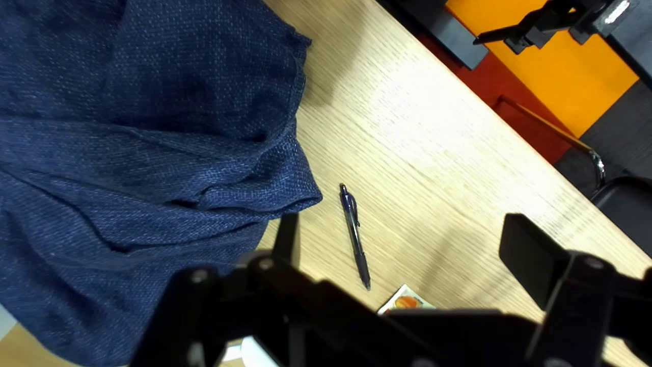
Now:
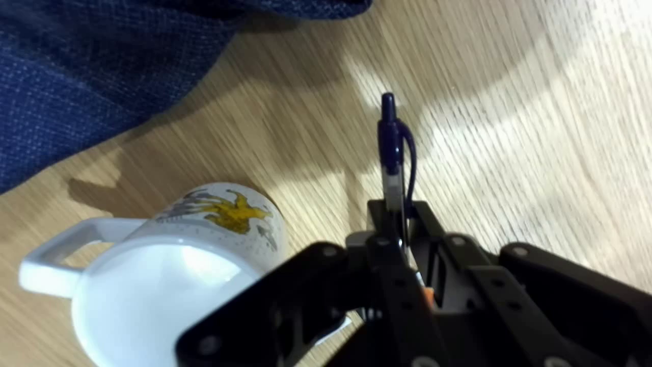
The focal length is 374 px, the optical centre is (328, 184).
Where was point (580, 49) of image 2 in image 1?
[428, 165]
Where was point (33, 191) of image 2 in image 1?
hidden
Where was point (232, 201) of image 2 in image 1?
hidden
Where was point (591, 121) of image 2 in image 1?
[450, 191]
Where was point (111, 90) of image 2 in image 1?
[225, 260]
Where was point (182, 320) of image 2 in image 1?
hidden
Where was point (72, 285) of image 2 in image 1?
[243, 351]
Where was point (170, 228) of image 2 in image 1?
hidden
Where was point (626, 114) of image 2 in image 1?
[465, 183]
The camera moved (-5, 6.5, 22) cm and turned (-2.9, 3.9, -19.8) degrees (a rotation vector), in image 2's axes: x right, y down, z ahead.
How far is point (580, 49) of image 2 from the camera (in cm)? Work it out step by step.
Same point in image 1: (428, 165)
Lens distortion: small
Corrected for the turn = (428, 165) rotated by (2.9, -3.9, 19.8) degrees = (406, 177)
Disparity in x = 406 - 580 = -174 px
Pixels from centre = 406 - 328 = 78 px
Depth = (focal length * move right - pixels from centre * move ahead) / disparity = (374 * (-5) - 78 * 22) / (-174) = (-1870 - 1716) / (-174) = -3586 / (-174) = 20.6 cm
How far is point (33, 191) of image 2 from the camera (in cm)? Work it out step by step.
Same point in image 1: hidden, so can't triangulate
Depth: about 23.9 cm
